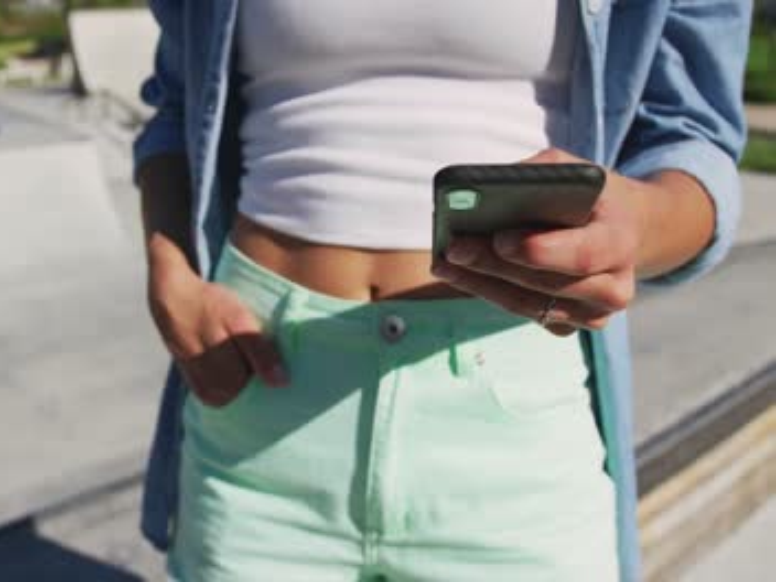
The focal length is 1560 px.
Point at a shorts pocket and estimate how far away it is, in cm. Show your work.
Location: (525, 371)
Opposite edges: (459, 358), (585, 382)
Size in pixels = sqrt((585 - 459)^2 + (382 - 358)^2) = 128 px
True size: about 10.1 cm
Distance = focal length * true size / size in pixels = 1560 * 10.1 / 128 = 123.1 cm
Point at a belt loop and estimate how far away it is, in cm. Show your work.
Location: (287, 318)
Opposite edges: (283, 356), (294, 287)
Size in pixels = sqrt((294 - 283)^2 + (356 - 287)^2) = 70 px
True size: about 5.6 cm
Distance = focal length * true size / size in pixels = 1560 * 5.6 / 70 = 124.8 cm
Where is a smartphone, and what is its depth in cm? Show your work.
Location: (512, 199)
Opposite edges: (433, 208), (602, 186)
Size in pixels = sqrt((602 - 433)^2 + (208 - 186)^2) = 170 px
True size: about 10.8 cm
Distance = focal length * true size / size in pixels = 1560 * 10.8 / 170 = 99.1 cm
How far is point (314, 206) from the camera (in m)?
1.268
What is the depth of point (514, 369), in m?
1.234
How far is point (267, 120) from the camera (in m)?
1.317
